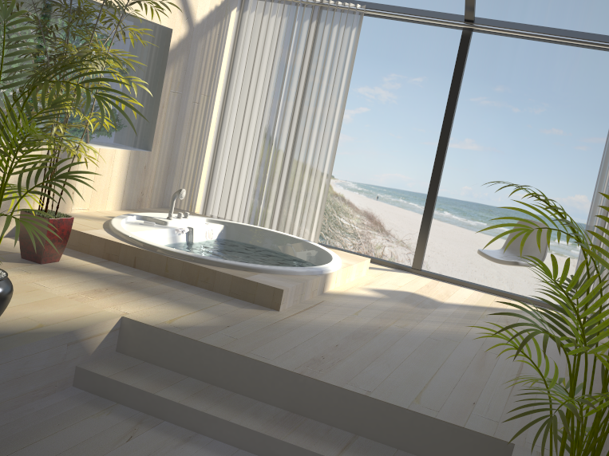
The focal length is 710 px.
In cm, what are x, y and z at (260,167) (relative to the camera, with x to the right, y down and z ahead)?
(-38, -53, 621)

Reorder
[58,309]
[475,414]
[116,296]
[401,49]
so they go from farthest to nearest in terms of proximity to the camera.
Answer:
[401,49] > [116,296] > [58,309] > [475,414]

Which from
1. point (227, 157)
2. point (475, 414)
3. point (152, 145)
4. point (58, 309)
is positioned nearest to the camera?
point (475, 414)

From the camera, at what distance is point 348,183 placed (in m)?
15.9

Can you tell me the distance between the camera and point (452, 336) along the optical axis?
4.13m

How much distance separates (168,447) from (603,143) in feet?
45.7

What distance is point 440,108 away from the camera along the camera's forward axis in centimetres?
1558

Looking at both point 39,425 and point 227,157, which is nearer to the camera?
point 39,425

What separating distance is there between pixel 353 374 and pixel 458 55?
3.37 m

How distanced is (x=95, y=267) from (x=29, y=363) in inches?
52.1

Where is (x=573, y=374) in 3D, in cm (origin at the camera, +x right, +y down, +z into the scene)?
(75, 41, 196)

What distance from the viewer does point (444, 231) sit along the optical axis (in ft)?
52.1

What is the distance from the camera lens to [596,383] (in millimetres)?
3727

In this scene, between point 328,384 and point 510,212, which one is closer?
point 328,384

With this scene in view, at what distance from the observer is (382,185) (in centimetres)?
1590

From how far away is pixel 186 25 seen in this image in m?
5.65

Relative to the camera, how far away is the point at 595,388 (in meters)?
3.63

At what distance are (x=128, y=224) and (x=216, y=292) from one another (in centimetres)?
118

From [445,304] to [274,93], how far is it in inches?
95.2

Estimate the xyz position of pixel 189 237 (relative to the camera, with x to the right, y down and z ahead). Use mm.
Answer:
(-850, 66, 5311)

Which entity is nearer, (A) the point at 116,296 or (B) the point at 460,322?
(A) the point at 116,296

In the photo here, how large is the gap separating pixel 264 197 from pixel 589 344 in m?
4.48

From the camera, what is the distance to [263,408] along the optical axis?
3051mm
